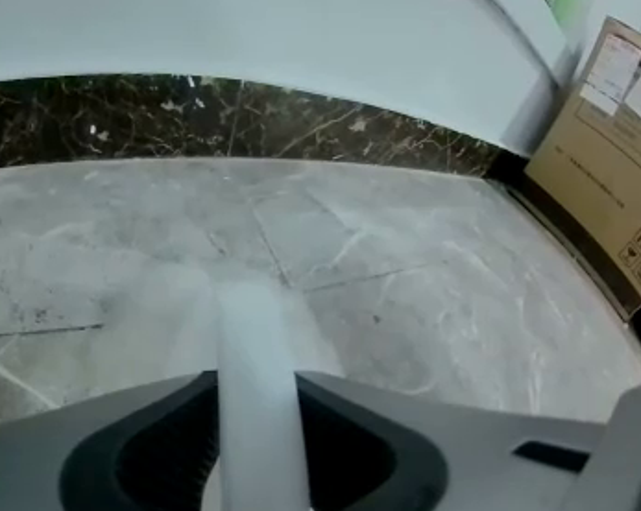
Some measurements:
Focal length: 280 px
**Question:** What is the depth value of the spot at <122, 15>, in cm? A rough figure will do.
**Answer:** 15

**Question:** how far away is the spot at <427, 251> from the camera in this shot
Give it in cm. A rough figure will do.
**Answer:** 34

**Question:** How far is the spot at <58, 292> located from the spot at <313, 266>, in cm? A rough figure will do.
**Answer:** 20

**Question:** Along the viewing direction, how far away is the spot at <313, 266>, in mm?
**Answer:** 250

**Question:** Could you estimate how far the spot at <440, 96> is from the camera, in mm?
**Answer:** 439

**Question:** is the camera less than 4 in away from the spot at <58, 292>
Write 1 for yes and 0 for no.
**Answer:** 0

